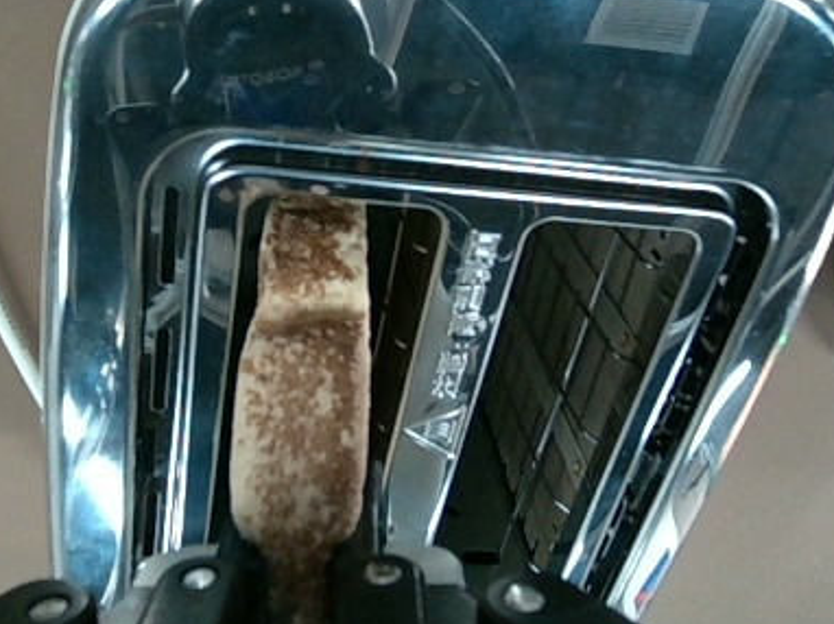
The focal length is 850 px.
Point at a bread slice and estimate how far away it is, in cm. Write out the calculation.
Position in the image: (306, 400)
Edge pixels: (232, 447), (367, 453)
Size in pixels = √((367 - 232)² + (453 - 447)²) = 135 px
Physical size ≈ 2.1 cm
Depth = focal length · physical size / size in pixels = 850 · 2.1 / 135 = 13.2 cm
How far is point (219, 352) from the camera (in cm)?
15.8
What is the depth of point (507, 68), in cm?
13.9
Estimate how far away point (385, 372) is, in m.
0.175
